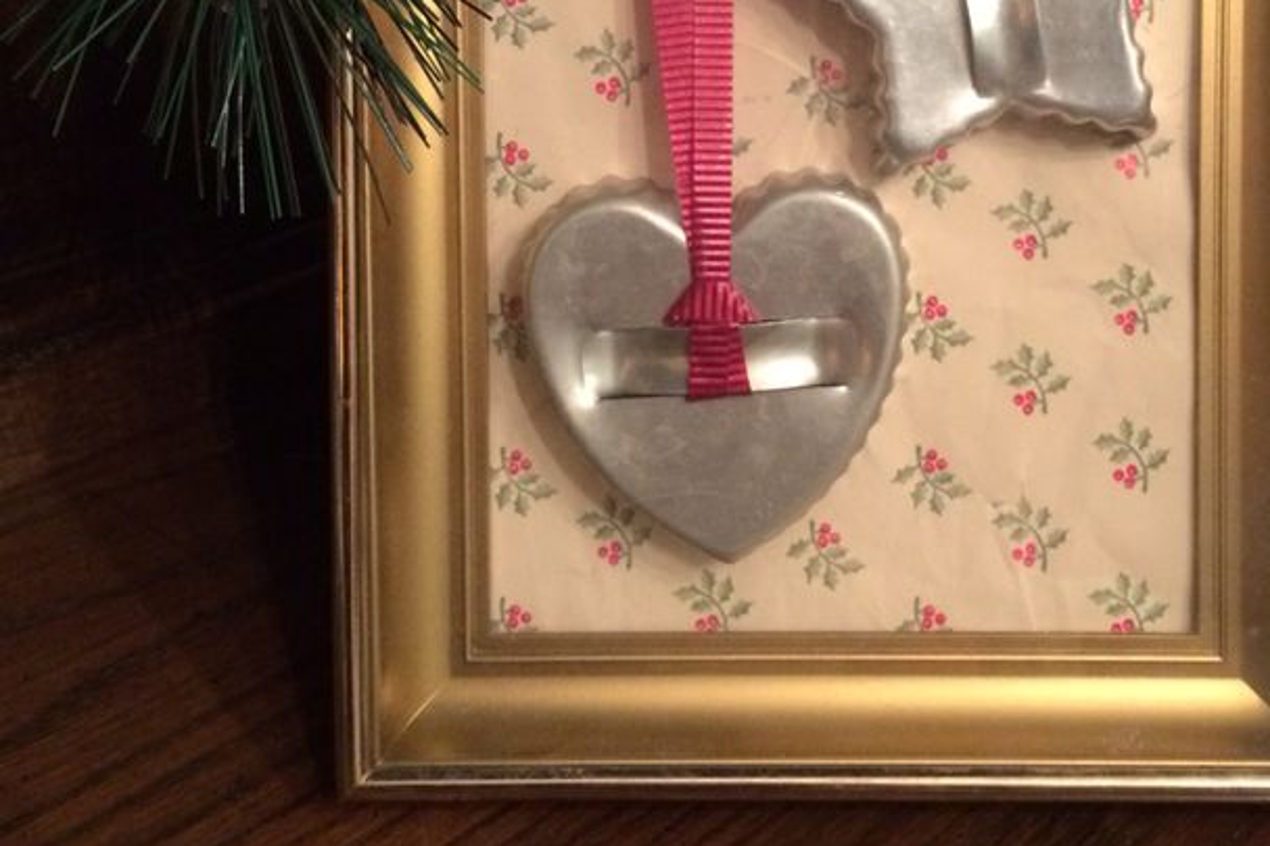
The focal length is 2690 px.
What's the camera depth reading for the heart-shaped tin ornament located at (788, 351)? Use inches. Round it. Answer: 18 inches
Depth reading at the gold picture frame? Use inches. Round it. Answer: 18 inches
dist the gold picture frame located at (1252, 262) to the spot at pixel (124, 431)? Use inches. Round it. Answer: 9 inches
Camera-to-spot at pixel (1126, 364) range? Use inches. Round it. Answer: 18 inches
